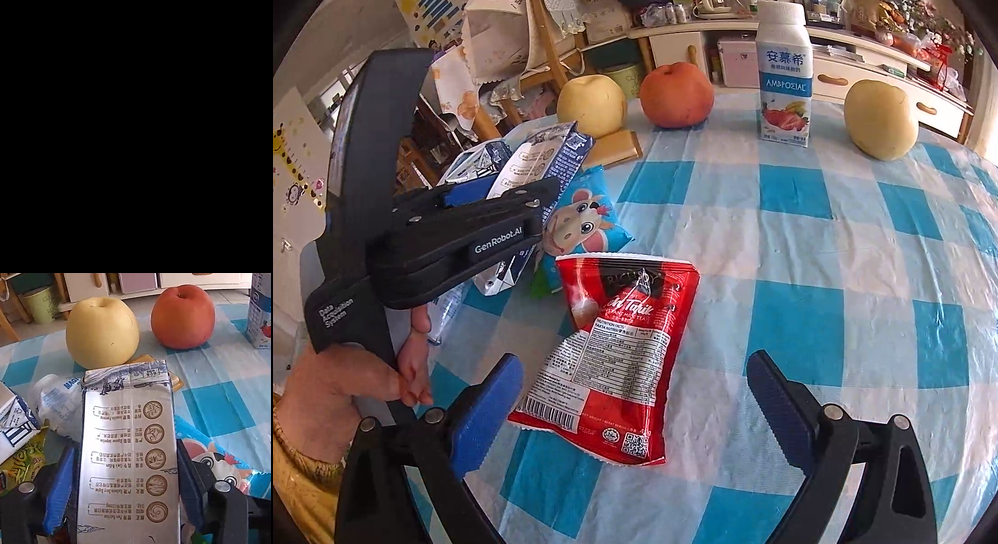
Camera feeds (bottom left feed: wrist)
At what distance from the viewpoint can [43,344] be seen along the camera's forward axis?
290 mm

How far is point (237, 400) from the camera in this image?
18.5 cm

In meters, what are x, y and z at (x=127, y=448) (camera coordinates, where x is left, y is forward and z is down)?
(0.004, 0.111, 0.021)

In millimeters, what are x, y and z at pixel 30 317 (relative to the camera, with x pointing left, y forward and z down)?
(757, 1324, -650)

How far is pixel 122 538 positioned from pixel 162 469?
1.58 inches

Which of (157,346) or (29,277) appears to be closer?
(157,346)

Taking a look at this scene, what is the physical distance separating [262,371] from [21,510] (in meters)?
0.237

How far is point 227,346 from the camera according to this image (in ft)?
0.764

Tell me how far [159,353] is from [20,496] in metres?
0.208

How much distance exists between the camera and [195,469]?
0.090 metres

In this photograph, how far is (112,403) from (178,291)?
160mm

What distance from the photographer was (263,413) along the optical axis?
172 mm

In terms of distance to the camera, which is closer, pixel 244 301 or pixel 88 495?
pixel 88 495

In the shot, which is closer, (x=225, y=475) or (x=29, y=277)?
(x=225, y=475)

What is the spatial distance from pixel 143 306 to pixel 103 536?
1.294 meters

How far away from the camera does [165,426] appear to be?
0.112 meters

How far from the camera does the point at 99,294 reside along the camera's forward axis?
3.731 ft

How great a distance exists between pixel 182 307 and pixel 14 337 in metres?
1.220

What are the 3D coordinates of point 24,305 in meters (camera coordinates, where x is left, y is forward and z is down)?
(0.770, 1.220, -0.703)

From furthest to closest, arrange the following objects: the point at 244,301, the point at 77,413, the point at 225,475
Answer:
the point at 244,301
the point at 77,413
the point at 225,475

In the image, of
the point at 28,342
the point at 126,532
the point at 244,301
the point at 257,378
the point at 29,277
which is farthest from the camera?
the point at 244,301

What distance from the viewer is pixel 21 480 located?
12.3 cm

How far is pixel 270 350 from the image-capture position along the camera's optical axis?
220 mm
